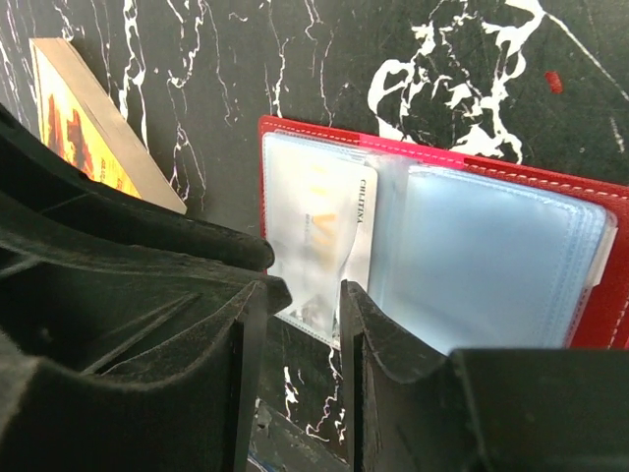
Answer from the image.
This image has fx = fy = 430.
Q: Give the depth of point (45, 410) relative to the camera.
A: Estimated at 37 millimetres.
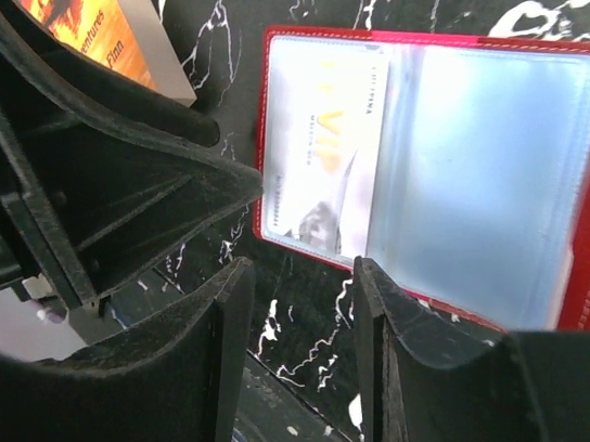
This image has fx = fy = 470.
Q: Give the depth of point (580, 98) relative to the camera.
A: Estimated at 135 millimetres.
